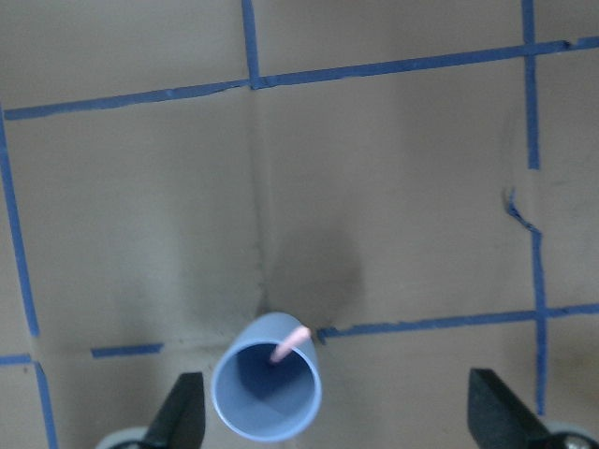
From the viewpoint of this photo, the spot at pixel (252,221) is 16 in away.
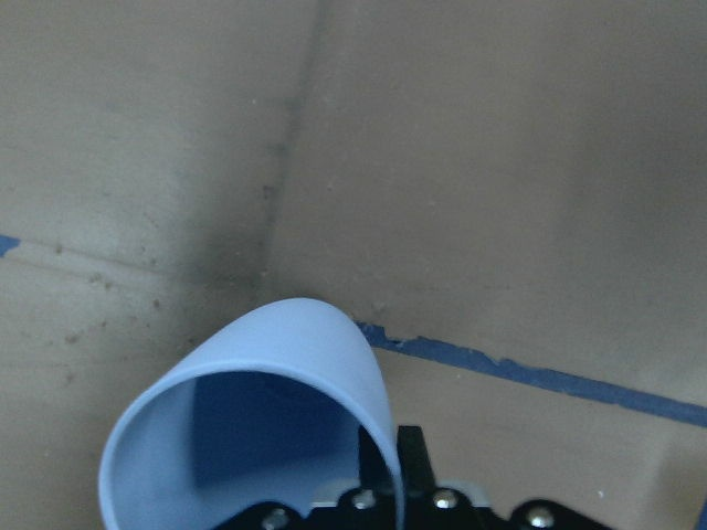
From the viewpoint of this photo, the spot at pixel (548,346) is 9 in away.
